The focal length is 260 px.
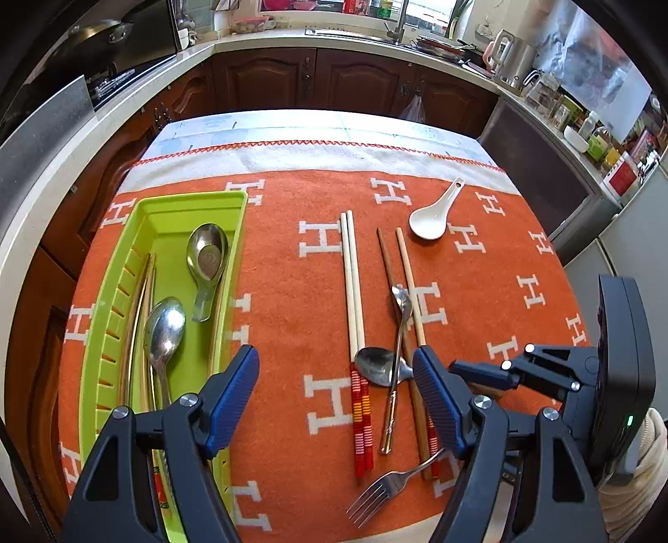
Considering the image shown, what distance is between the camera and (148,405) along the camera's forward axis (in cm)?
14.5

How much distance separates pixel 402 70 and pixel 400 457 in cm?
104.3

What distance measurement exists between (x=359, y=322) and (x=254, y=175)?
0.215m

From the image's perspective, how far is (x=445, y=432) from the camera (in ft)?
0.233

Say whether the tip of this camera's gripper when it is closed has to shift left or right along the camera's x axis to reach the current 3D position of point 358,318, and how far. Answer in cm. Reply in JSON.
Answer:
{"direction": "right", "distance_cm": 2.2}

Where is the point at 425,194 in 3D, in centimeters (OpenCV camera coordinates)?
(12.0, -11.6, 30.4)

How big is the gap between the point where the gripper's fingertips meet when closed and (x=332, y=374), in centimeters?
6.5

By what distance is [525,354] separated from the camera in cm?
15.7

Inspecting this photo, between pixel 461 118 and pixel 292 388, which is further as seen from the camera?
pixel 461 118

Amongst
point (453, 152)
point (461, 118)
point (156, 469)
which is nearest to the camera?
point (156, 469)

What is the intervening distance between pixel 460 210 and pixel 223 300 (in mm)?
302

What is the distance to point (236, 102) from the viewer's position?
71.5 cm

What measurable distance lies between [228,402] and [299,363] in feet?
0.358

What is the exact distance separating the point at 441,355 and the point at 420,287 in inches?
2.65

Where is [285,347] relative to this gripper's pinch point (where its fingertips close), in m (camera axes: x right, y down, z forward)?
(-0.036, 0.014, 0.061)

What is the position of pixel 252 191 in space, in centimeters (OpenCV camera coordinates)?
(-9.0, -10.4, 26.8)

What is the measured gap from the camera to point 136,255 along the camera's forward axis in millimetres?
189

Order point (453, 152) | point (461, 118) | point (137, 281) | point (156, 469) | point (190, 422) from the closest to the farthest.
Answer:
1. point (190, 422)
2. point (156, 469)
3. point (137, 281)
4. point (453, 152)
5. point (461, 118)

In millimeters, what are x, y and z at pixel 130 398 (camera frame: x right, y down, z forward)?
(-166, 94, 145)

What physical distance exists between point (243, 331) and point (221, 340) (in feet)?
0.165

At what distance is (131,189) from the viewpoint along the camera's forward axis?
0.829 ft

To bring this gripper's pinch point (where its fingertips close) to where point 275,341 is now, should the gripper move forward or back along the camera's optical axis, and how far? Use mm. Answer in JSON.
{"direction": "forward", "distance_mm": 62}

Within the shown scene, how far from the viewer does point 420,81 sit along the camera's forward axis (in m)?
0.690

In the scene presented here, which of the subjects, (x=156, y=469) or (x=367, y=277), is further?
(x=367, y=277)

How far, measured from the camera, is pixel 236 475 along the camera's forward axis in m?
0.137

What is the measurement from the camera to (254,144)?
314 mm

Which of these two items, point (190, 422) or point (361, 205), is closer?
point (190, 422)
